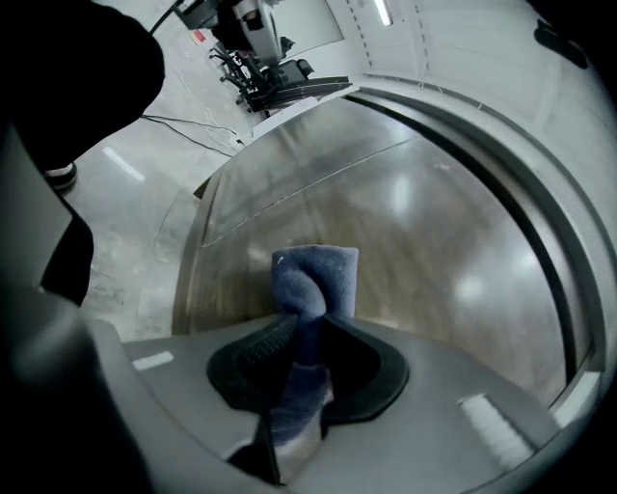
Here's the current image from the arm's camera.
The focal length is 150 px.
Distance from camera to the cloth: does it exceed 5.3 cm? Write 1 for yes and 0 for no.
=> 1
Please report the distance between the lens and the spot at pixel <317, 368>.
=> I'd say 9.2 cm.
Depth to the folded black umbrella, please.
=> I don't see a folded black umbrella.
Work out how far the spot at pixel <418, 135> is from the spot at pixel <348, 278>.
=> Approximately 24.9 cm.
